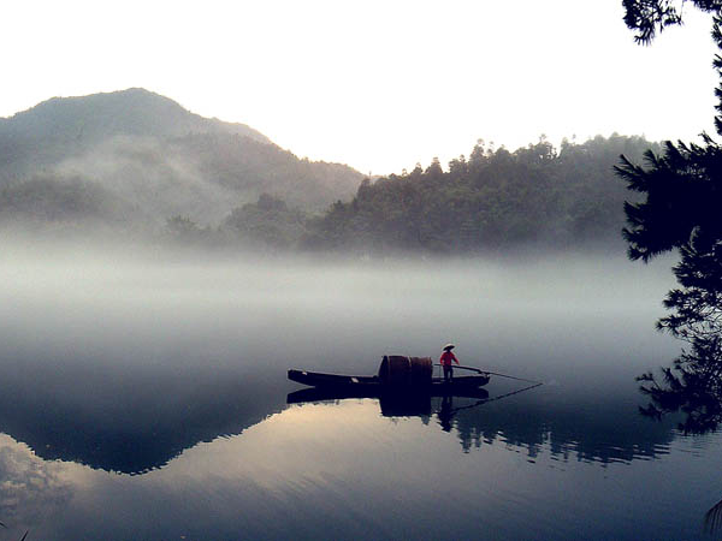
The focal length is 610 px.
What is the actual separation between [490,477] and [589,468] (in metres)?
3.34

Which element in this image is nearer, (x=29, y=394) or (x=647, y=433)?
(x=647, y=433)

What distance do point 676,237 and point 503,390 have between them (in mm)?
19818

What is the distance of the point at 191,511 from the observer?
14.0 metres

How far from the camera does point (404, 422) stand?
2287cm

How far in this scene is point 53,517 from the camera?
13.5 m

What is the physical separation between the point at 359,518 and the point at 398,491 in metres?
1.97

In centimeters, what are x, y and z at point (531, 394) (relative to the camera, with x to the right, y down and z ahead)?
(770, 573, 2890)

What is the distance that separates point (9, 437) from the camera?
20.0 meters

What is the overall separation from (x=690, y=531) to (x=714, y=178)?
808cm

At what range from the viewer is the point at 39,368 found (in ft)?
110

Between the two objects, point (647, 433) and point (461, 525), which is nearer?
point (461, 525)

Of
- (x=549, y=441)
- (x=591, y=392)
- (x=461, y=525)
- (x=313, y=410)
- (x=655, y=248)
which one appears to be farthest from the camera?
(x=591, y=392)

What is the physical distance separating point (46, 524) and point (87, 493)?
203 centimetres

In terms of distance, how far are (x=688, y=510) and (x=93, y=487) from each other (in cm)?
1477

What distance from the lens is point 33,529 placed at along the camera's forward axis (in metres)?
12.8

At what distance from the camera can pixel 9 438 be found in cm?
1987

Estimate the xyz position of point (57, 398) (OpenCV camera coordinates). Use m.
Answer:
(-13.77, 5.80, 26.34)

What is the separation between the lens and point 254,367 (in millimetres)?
35578

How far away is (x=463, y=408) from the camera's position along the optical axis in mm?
25715

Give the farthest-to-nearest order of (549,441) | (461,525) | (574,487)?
(549,441) → (574,487) → (461,525)

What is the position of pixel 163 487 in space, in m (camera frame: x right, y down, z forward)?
(-5.25, 5.73, 15.62)

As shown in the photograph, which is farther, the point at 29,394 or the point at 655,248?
the point at 29,394
